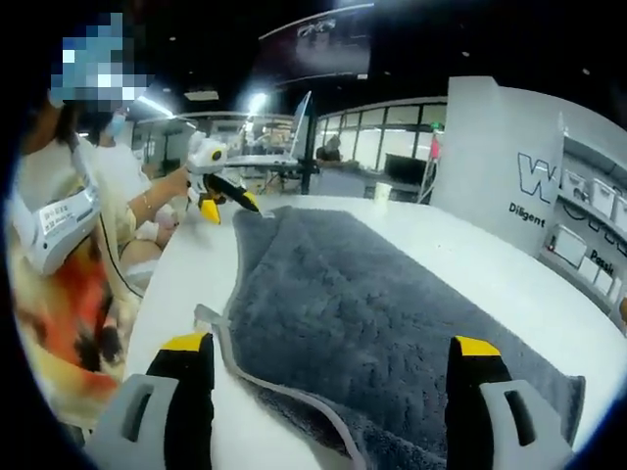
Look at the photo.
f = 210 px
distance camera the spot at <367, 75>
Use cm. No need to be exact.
45cm
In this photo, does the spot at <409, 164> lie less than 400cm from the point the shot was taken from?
yes
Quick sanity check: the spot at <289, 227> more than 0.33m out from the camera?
yes
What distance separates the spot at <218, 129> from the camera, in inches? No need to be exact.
167in
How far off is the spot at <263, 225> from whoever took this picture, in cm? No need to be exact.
43cm
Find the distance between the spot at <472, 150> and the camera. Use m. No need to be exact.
1.94m
